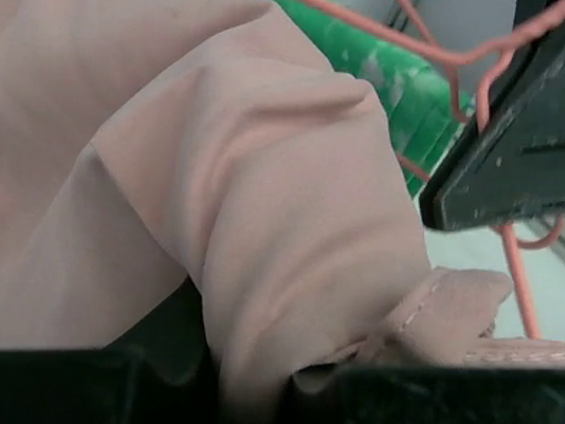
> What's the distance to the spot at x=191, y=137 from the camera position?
10 cm
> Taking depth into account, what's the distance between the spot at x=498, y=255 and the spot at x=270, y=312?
69 cm
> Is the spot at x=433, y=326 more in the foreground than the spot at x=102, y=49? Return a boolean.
true
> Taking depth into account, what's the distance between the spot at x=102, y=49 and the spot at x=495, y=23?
85 cm
